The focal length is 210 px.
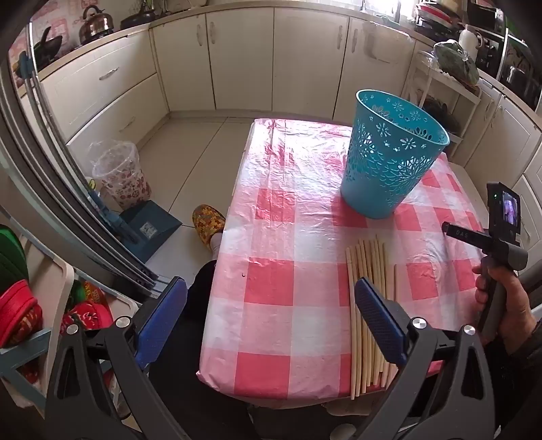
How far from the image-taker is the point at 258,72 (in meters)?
0.952

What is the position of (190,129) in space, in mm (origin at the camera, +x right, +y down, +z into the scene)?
(-516, -590, 1194)

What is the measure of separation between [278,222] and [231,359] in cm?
18.4

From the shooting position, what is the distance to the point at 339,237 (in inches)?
10.77

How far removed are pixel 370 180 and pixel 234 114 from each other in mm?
1214

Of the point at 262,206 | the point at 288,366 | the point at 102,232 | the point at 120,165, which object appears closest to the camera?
the point at 288,366

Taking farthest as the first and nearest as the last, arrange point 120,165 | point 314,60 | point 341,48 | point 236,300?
point 314,60 → point 341,48 → point 120,165 → point 236,300

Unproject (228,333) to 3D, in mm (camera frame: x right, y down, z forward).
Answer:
(-44, 121, 197)

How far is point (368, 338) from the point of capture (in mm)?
192

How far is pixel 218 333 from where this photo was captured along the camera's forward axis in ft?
0.641

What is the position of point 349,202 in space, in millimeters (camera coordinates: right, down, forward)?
(121, -27, 302)

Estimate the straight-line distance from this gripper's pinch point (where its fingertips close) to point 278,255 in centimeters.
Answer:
12.7

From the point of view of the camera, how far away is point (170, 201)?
867 millimetres

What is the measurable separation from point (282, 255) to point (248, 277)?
5.0cm

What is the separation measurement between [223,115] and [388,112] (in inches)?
47.84

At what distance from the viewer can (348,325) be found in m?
0.205

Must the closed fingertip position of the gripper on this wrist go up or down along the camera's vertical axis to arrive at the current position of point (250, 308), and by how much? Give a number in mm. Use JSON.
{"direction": "down", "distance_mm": 63}

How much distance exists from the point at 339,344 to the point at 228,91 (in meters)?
1.313

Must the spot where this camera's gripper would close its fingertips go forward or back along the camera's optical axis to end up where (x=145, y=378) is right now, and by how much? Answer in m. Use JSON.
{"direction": "back", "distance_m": 0.090}

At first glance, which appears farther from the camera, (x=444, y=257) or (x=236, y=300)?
(x=444, y=257)

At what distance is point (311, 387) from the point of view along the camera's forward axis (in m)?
0.163

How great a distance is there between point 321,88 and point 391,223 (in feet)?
3.309

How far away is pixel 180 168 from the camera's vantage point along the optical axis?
987mm

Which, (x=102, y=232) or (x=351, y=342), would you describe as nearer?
(x=351, y=342)

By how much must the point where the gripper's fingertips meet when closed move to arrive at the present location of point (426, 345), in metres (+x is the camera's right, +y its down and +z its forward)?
(0.057, 0.010, -0.082)

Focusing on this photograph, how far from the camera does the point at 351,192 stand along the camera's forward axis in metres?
0.288

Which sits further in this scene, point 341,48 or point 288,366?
point 341,48
